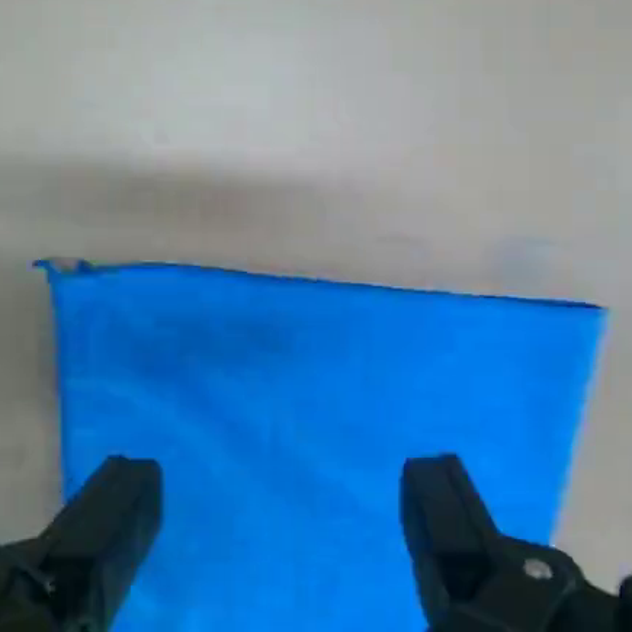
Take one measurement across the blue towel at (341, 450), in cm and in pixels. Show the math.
Physical span ≈ 37.2 cm
Endpoints: (62, 447), (570, 453)
Span in the image = √((570 - 62)² + (453 - 447)²) = 508 px
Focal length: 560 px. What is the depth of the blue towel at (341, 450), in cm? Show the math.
Depth = focal length × physical span / span in the image = 560 × 37.2 / 508 = 41.0 cm
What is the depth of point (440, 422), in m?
0.412
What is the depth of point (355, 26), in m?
0.341
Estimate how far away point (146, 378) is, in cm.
37.0
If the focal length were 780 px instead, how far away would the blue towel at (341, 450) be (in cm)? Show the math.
Depth = focal length × physical span / span in the image = 780 × 37.2 / 508 = 57.1 cm
